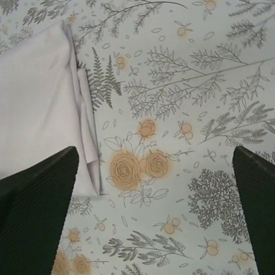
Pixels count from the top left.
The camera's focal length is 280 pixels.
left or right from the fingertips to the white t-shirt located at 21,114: left
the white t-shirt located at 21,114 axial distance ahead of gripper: 0.16 meters
